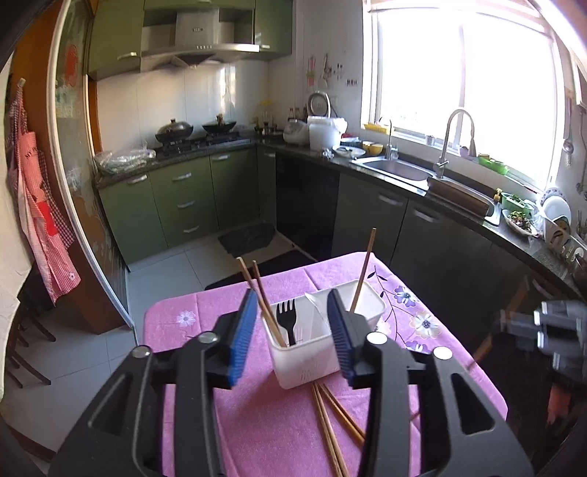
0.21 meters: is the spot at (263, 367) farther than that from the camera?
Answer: Yes
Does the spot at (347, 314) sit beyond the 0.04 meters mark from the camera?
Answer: Yes
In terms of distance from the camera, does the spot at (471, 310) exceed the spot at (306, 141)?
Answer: No
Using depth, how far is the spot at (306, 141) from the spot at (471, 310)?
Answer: 1.40 meters
